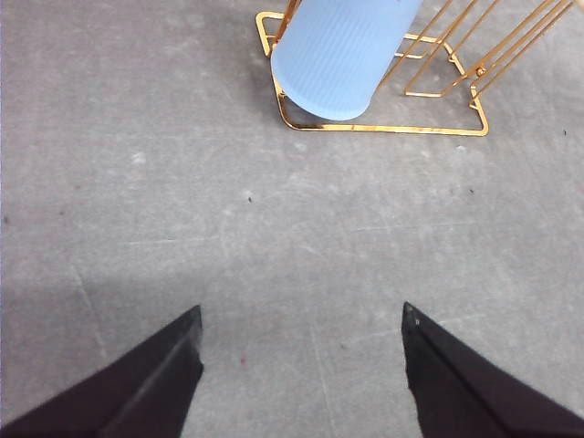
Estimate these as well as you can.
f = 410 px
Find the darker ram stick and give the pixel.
Not in the image.
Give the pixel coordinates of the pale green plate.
Can't see any pale green plate.
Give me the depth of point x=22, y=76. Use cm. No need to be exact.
28cm.
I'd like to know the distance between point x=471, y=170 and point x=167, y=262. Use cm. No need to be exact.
30cm.
